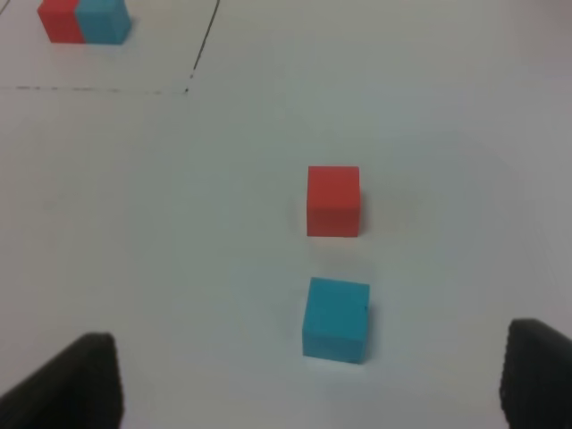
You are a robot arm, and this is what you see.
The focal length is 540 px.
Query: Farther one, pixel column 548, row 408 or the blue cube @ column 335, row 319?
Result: the blue cube @ column 335, row 319
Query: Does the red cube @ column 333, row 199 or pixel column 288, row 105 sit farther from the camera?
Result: pixel column 288, row 105
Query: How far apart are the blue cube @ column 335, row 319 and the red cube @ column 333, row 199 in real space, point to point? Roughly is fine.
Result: roughly 95mm
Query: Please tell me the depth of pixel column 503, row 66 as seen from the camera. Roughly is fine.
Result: roughly 539mm
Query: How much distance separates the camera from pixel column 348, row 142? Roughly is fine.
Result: roughly 482mm
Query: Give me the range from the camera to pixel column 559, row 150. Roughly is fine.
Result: roughly 466mm
